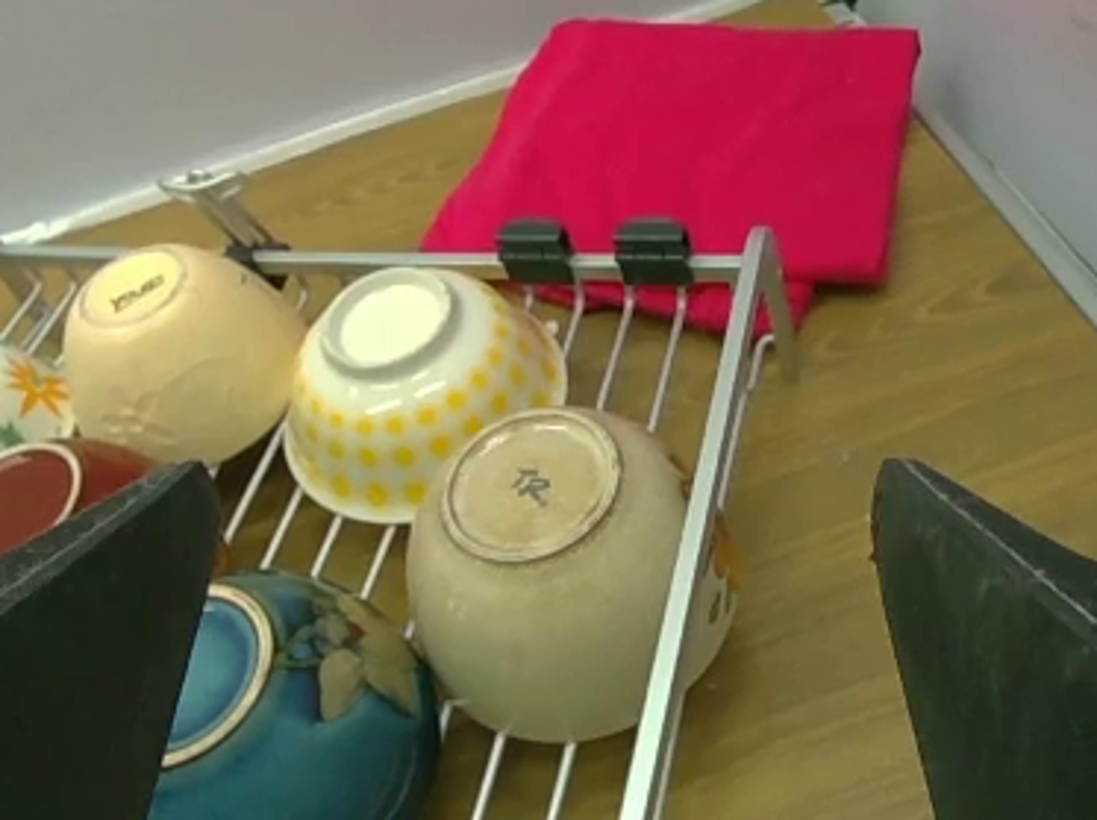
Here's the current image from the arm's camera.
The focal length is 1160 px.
<question>So how far away from us is the red bowl at (24, 492) in this picture?
A) 0.416 m
B) 0.924 m
C) 0.620 m</question>
<answer>A)</answer>
<question>What's the depth of the dish rack at (304, 530) in this frame?
A) 0.515 m
B) 0.237 m
C) 0.109 m</question>
<answer>A)</answer>
<question>Estimate the cream bowl at (548, 530)'s real width, not how big it looks in the image.
A) 0.087 m
B) 0.163 m</question>
<answer>A)</answer>
<question>Between the yellow-dotted bowl at (416, 360) and the cream bowl at (548, 530), which is further from where the shot was taken?
A) the cream bowl
B) the yellow-dotted bowl</question>
<answer>B)</answer>
<question>How far does the dish rack at (304, 530) sit from the yellow-dotted bowl at (416, 360)?
A) 0.235 m
B) 0.037 m
C) 0.127 m
D) 0.068 m</question>
<answer>C)</answer>
